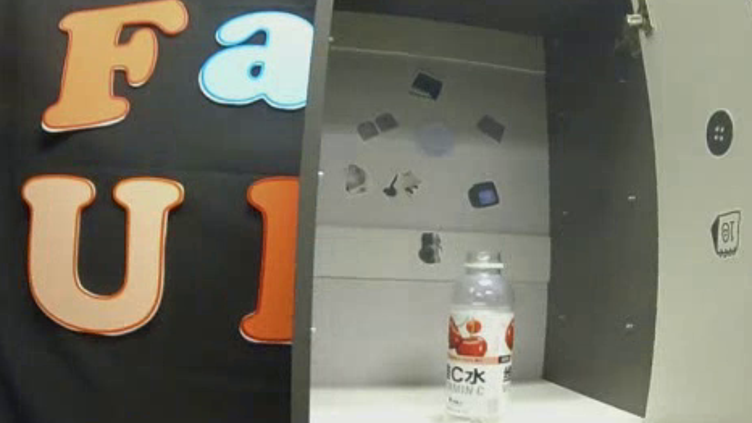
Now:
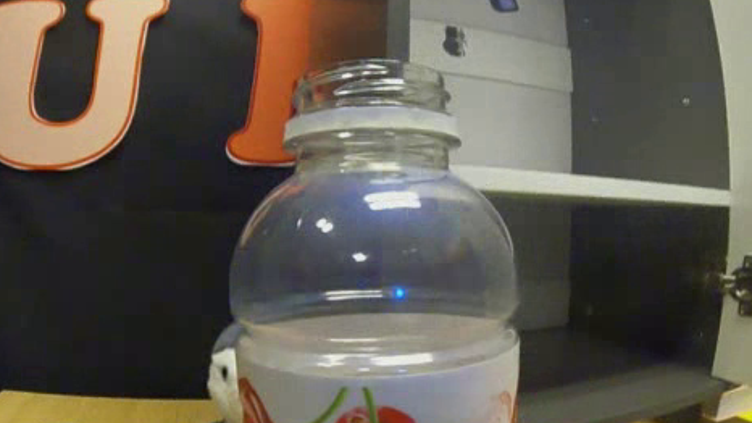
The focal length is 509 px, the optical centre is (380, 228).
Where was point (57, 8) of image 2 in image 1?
[87, 189]
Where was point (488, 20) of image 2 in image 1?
[465, 219]
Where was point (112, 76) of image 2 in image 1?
[141, 260]
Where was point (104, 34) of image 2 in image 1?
[130, 220]
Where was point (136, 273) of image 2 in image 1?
[169, 421]
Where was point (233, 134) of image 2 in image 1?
[246, 316]
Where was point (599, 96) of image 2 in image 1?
[568, 295]
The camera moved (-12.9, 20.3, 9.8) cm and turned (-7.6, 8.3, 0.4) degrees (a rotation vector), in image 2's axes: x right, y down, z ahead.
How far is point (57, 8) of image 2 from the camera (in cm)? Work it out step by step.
In image 1: (87, 189)
Lens distortion: too large to triangulate
Estimated depth ≈ 59.0 cm
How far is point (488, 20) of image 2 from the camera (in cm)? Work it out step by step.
In image 1: (465, 219)
Lens distortion: too large to triangulate
Estimated depth ≈ 63.1 cm
